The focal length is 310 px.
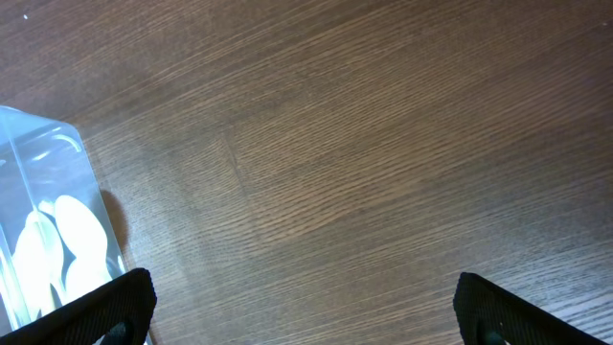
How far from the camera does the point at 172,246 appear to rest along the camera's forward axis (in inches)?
10.28

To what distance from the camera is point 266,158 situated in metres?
0.252

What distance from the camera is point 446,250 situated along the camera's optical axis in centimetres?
23.2

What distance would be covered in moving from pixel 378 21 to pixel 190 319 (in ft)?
0.939

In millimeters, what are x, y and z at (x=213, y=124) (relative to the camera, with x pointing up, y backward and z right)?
(39, -258, -75)

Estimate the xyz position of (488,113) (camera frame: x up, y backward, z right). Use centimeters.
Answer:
(4.3, -23.0, 13.8)

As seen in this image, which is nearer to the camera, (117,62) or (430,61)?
(430,61)

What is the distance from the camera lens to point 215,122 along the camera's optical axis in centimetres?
25.8

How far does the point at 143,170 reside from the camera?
0.873ft

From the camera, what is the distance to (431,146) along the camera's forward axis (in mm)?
235

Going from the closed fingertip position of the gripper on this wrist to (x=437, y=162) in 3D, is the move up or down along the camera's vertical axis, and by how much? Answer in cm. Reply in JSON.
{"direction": "up", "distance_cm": 4.2}

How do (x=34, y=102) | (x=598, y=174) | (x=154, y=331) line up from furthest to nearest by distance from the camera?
(x=34, y=102), (x=154, y=331), (x=598, y=174)

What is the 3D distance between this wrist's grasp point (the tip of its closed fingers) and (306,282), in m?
0.160

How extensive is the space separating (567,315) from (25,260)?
0.440 m

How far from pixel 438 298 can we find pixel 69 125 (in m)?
0.343

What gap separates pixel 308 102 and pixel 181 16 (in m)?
0.134

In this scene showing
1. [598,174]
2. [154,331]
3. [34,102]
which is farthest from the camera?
[34,102]

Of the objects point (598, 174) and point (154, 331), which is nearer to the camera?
point (598, 174)

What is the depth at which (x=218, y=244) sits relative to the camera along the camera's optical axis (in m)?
0.256

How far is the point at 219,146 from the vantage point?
0.844 ft

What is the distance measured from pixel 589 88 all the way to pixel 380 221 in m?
0.177

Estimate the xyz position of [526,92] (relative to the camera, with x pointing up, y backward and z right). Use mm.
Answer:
(58, -227, 164)

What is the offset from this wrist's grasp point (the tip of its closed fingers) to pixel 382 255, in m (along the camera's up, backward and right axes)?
(-0.030, -0.143, 0.061)

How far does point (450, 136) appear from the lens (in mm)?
233

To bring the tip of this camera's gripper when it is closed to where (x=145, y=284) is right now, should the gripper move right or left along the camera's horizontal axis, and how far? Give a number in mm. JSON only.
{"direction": "left", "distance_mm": 46}

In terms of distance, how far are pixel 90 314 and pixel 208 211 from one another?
0.630 ft

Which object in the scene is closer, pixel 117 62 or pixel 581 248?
pixel 581 248
